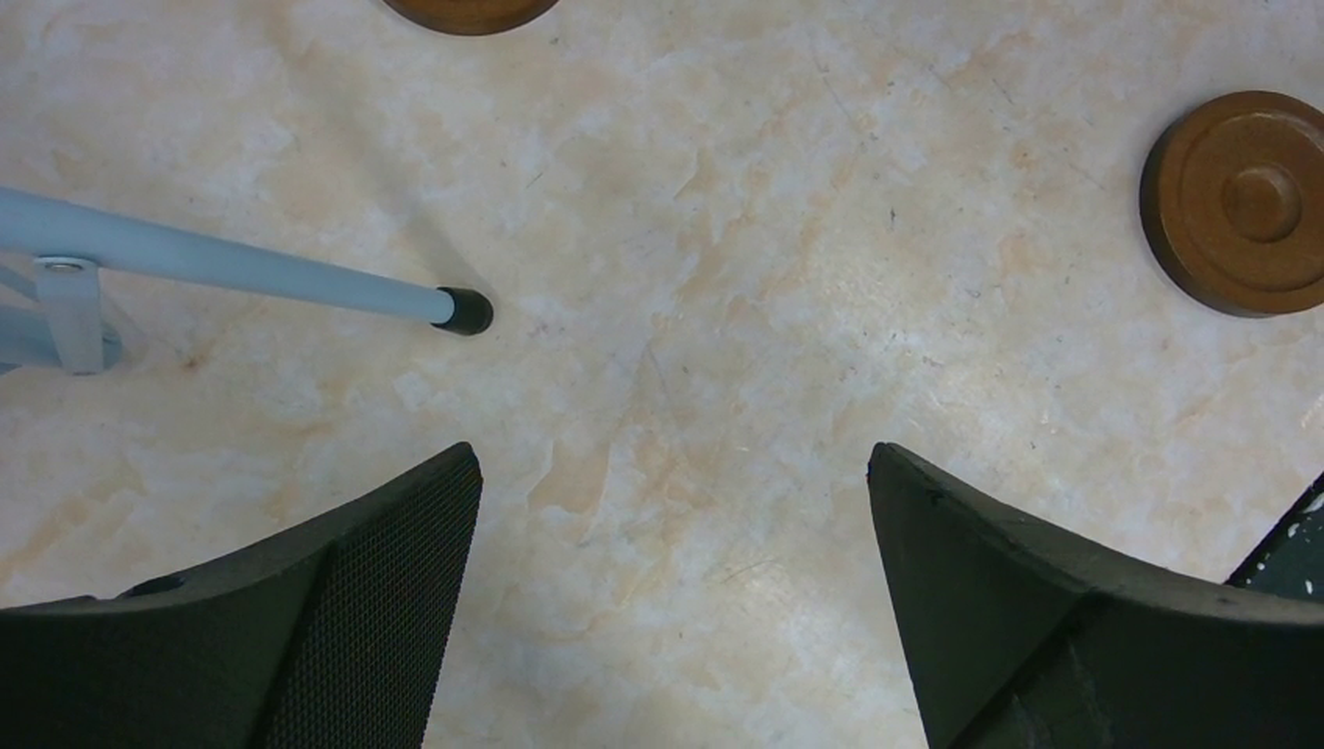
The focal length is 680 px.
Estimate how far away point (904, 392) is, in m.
0.308
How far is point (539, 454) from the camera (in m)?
0.294
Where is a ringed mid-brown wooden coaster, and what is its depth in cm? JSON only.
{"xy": [1234, 167], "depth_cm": 32.1}
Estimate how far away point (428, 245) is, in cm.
29.9
